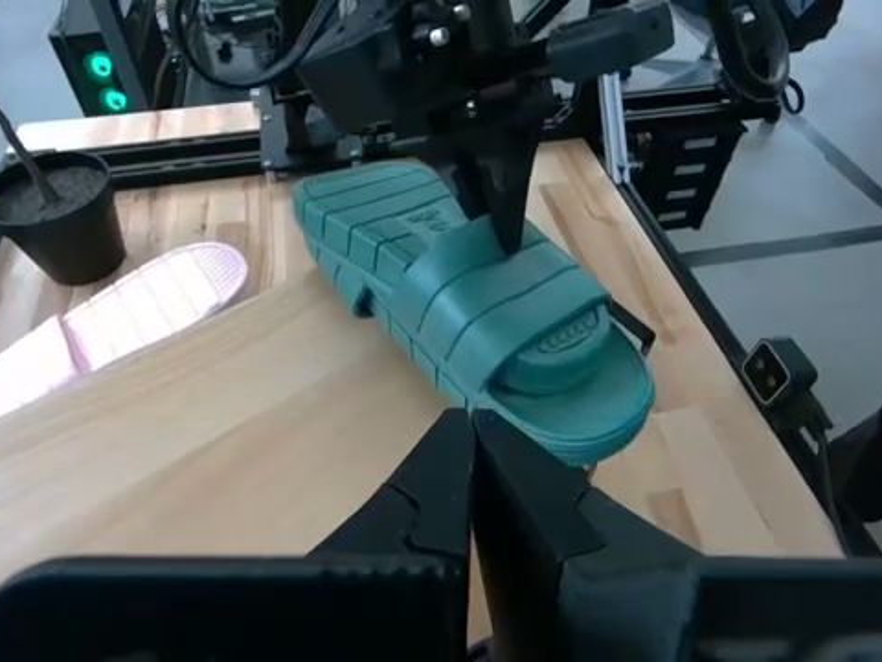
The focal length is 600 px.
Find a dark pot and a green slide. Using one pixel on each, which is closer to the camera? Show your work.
Dark pot: at (67, 236), depth ≈ 56.6 cm
Green slide: at (497, 320), depth ≈ 29.9 cm
Compare the depths: 29.9 < 56.6
Answer: green slide
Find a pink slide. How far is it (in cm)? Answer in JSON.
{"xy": [186, 284], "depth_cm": 54.6}
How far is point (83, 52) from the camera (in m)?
1.924
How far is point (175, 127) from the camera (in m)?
0.823
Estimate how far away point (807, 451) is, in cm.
49.5
